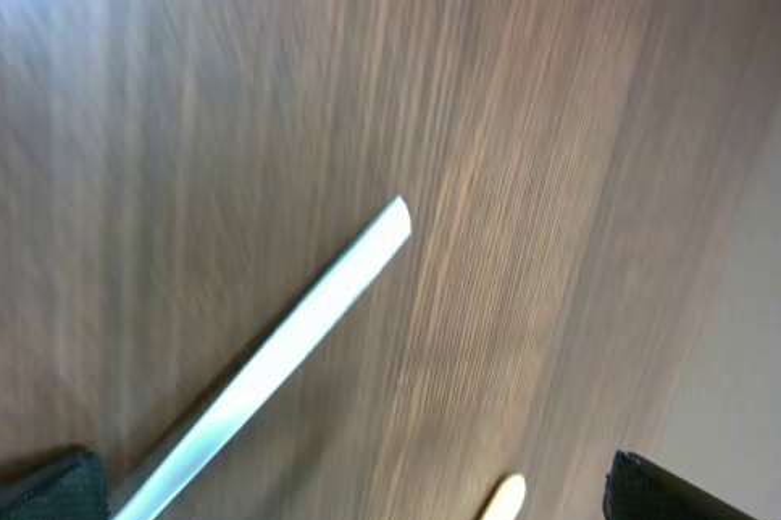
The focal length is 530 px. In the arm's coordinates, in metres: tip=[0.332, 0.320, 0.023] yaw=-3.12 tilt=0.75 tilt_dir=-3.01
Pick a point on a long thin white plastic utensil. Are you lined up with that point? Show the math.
Long thin white plastic utensil: at (315, 315)
Going straight down, the gripper lands at: (244, 392)
Error right in the image ≈ 0.020 m
Error up in the image ≈ 0.014 m
Image right, in the arm's axes = (cos(yaw), sin(yaw)) = (cos(-3.12), sin(-3.12)) = (-1.000, -0.022)
Image up, in the arm's axes = (-sin(yaw), cos(yaw)) = (0.022, -1.000)
Move = error right × image right + error up × image up = 0.020 × (-1.000, -0.022) + 0.014 × (0.022, -1.000) = (-0.020, -0.014) m
New position = tip + move = (0.332, 0.320) + (-0.020, -0.014) = (0.312, 0.306) m
Length of the move = √((-0.020)² + (-0.014)²) = 0.024 m
Lined up (within 0.02 m)? 0.024 ≥ 0.02, so no
